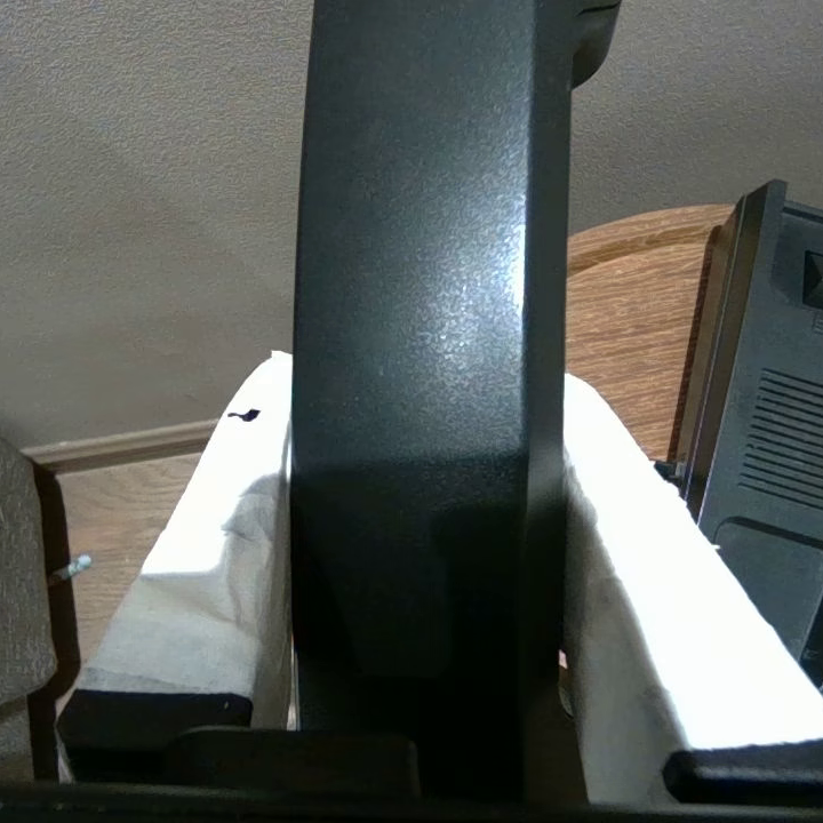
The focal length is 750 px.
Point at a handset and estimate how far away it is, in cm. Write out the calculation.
Location: (432, 342)
Endpoints: (295, 378), (562, 402)
Apparent size = √((562 − 295)² + (402 − 378)²) = 268 px
Actual size ≈ 3.3 cm
Depth = focal length × actual size / apparent size = 750 × 3.3 / 268 = 9.2 cm
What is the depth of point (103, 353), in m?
0.637
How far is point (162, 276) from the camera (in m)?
0.526
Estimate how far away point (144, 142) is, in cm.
39.0
